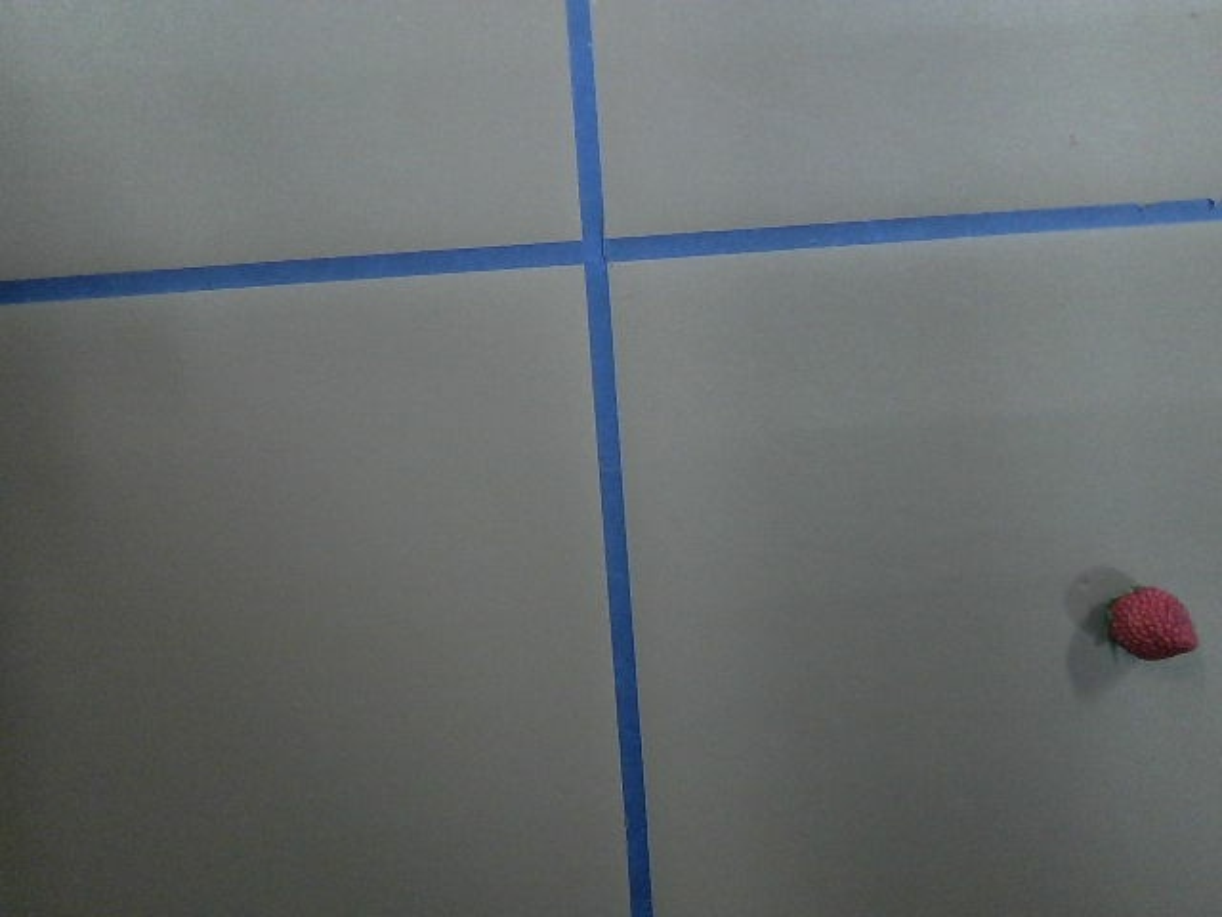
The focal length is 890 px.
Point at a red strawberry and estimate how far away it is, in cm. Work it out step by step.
Position in the image: (1152, 625)
Edge pixels: (1153, 589), (1153, 660)
Apparent size = 660 - 589 = 71 px
Physical size ≈ 2.9 cm
Distance from the camera = focal length × physical size / apparent size = 890 × 2.9 / 71 = 36.4 cm
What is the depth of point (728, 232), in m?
0.378
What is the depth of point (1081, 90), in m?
0.374
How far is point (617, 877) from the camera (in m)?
0.403
